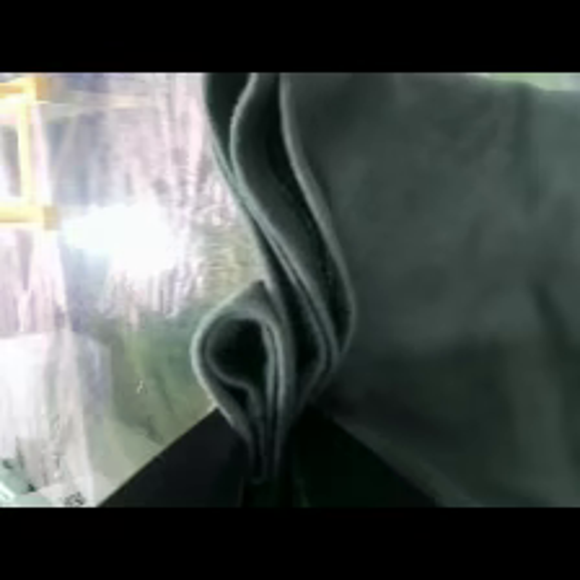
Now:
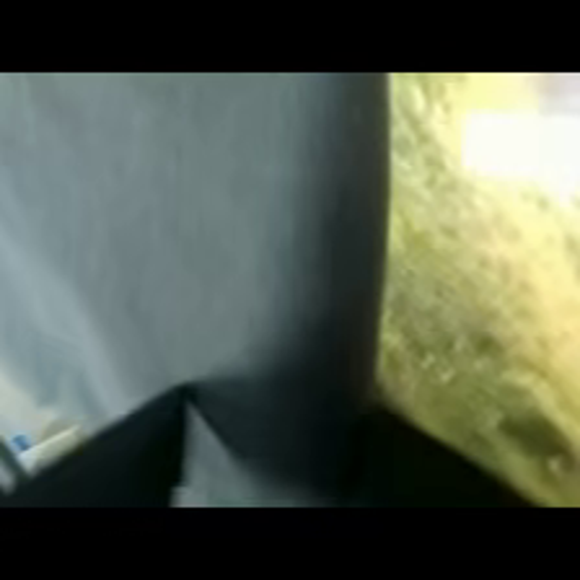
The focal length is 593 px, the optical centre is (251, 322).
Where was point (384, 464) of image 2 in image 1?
on the gripper
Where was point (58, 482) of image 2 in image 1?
on the gripper
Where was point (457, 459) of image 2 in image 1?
on the gripper
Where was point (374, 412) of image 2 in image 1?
on the gripper
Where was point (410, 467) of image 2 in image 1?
on the gripper
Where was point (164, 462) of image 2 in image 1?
on the gripper
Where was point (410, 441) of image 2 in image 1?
on the gripper
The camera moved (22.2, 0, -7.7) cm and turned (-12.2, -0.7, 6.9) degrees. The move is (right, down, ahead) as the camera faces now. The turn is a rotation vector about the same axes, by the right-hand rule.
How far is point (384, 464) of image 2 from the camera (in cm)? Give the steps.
Same point in image 1: it moves with the camera, so can't triangulate
Depth ≈ 12.4 cm
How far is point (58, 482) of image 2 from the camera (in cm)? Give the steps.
Same point in image 1: it moves with the camera, so can't triangulate
Depth ≈ 10.4 cm
